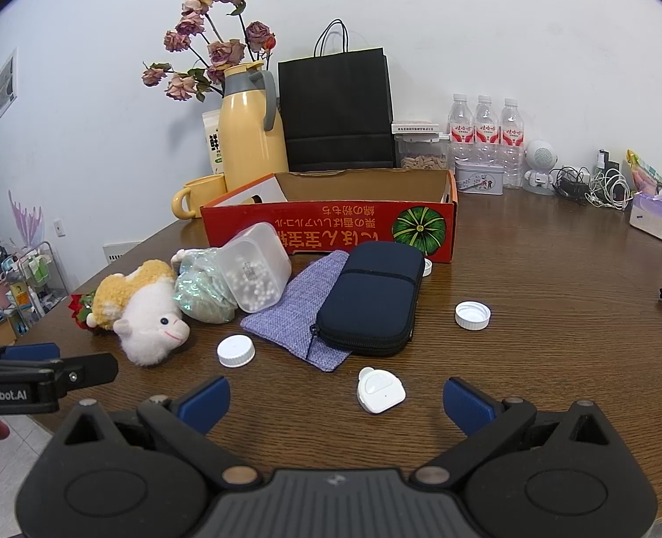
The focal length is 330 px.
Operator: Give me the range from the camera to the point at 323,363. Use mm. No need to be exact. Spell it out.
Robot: two hundred twenty-three millimetres
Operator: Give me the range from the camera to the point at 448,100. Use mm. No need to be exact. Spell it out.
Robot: six hundred ninety-three millimetres
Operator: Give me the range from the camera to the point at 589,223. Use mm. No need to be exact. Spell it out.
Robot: four hundred sixty-eight millimetres
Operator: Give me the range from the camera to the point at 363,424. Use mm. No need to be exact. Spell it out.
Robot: one hundred seventy-eight millimetres
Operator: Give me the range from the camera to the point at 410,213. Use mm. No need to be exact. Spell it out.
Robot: three hundred thirty-nine millimetres
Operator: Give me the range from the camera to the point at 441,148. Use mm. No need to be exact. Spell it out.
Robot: six hundred forty millimetres
